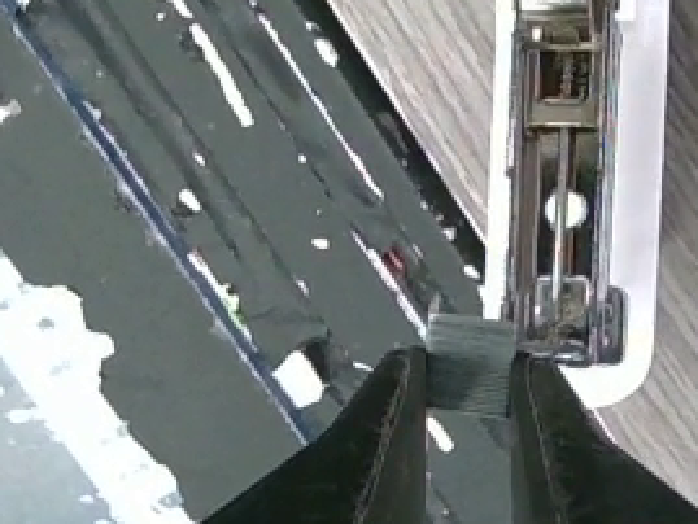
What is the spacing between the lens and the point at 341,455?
0.103m

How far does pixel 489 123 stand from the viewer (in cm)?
20.4

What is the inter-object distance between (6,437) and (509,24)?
0.615 ft

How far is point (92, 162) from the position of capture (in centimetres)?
24.3

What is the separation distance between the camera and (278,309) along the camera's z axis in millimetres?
238

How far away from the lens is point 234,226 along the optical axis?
0.236 metres

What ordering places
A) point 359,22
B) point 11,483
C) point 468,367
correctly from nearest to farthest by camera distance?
point 468,367 → point 359,22 → point 11,483

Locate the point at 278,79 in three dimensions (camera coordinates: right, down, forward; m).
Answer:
(-0.014, -0.039, 0.220)

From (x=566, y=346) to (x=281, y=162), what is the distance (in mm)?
86

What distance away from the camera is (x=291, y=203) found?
228 mm

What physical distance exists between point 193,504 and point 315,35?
0.410 feet

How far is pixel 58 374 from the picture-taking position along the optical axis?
0.269m

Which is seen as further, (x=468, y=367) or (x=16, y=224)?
(x=16, y=224)

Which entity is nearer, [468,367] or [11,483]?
[468,367]

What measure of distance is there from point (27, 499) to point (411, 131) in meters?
0.156

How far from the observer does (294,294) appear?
23.5 centimetres

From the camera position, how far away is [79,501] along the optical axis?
11.12 inches

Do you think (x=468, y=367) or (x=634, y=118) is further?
(x=634, y=118)

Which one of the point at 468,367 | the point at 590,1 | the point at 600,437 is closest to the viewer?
the point at 600,437

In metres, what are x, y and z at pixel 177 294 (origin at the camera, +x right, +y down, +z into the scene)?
(-0.039, 0.008, 0.246)

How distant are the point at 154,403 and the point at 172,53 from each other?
0.286 ft

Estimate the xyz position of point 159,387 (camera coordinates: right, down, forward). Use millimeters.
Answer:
(-45, 31, 258)

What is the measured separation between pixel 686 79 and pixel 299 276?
0.096 m
